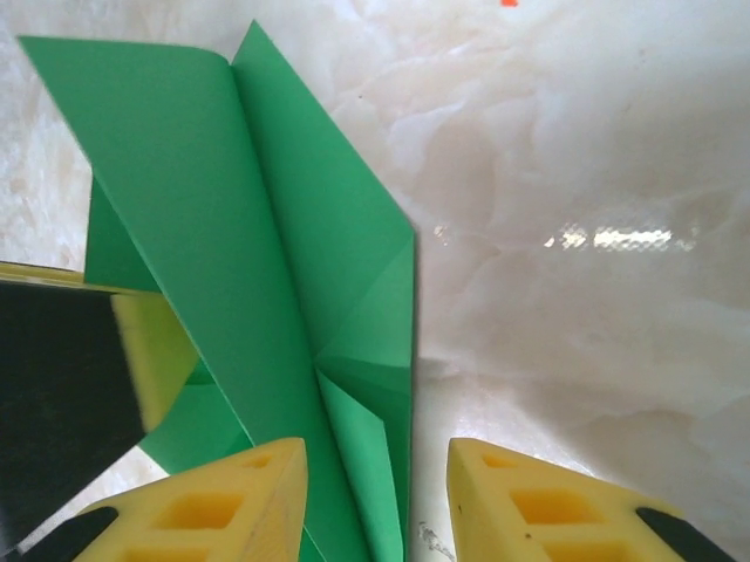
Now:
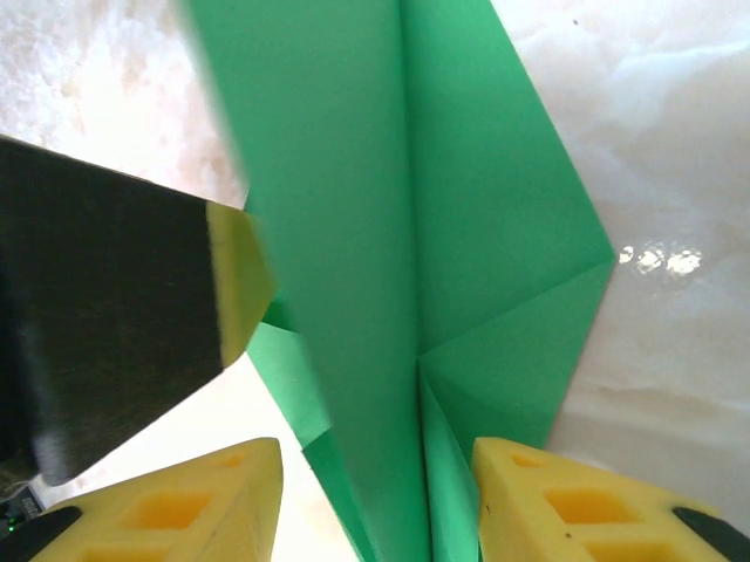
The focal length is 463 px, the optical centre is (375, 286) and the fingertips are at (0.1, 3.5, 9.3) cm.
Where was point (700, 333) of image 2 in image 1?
[479, 322]
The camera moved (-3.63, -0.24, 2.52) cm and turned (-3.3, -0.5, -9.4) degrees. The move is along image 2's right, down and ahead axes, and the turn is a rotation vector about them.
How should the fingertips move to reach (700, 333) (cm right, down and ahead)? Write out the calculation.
Match in image 1: (479, 322)
Lens distortion: small
Corrected for the turn = (479, 322) rotated by (3.3, 0.5, 9.4) degrees = (478, 312)
Parallax in x = 478 − 700 = -222 px
Pixels from centre = 478 − 375 = 103 px
Depth = (focal length × move right − pixels from centre × move ahead) / parallax = (463 × (-3.63) − 103 × 2.52) / (-222) = (-1680.69 − 259.56) / (-222) = -1940.25 / (-222) = 8.7 cm
Right of the camera = (x − centre x) × depth / focal length = (700 − 375) × 8.7 / 463 = 6.1 cm
Down from the camera = (y − centre y) × depth / focal length = (333 − 286) × 8.7 / 463 = 0.9 cm
Offset = (right, down, depth) − fingertips = (6.1, 0.9, 8.7) − (0.1, 3.5, 9.3) = (6.0, -2.6, -0.6) cm
Is that point where the fingertips would close? no
